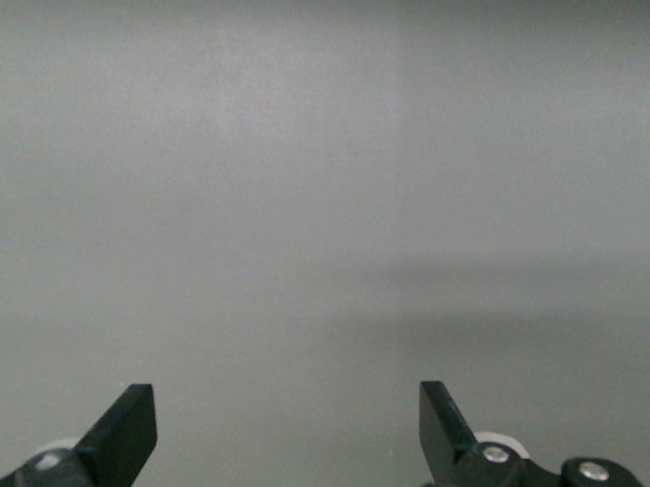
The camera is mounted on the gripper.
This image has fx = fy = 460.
- Can you estimate how far the point at [61, 440] is from the point at [437, 356], in inches? Return JSON.
- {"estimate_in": 21.9}
- distance the point at [97, 186] and the point at [566, 226]
Give it in inches. Return JSON.
- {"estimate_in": 23.6}
- Quick one: depth of the point at [566, 226], in inches? Return JSON.
- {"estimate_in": 22.3}
- Out of the point at [347, 395] and the point at [460, 83], which one is the farther away? Return JSON.
- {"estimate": "point at [347, 395]"}
- Which of the point at [534, 73] or the point at [61, 440] is the shorter distance from the camera? Return JSON.
- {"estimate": "point at [534, 73]"}
